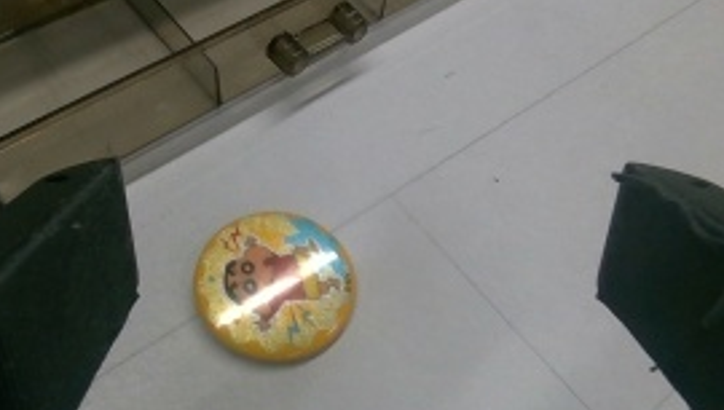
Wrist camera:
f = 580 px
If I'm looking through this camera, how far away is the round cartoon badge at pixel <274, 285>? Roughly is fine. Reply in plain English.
The round cartoon badge at pixel <274, 285> sits 0.15 metres from the camera.
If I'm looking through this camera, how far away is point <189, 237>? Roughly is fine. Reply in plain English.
Point <189, 237> sits 0.16 metres from the camera.
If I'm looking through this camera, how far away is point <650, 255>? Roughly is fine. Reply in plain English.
Point <650, 255> sits 0.08 metres from the camera.
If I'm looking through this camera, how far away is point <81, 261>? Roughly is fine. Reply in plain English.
Point <81, 261> sits 0.07 metres from the camera.
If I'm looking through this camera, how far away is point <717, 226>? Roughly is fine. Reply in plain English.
Point <717, 226> sits 0.08 metres from the camera.
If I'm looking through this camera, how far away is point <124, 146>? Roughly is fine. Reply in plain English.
Point <124, 146> sits 0.17 metres from the camera.
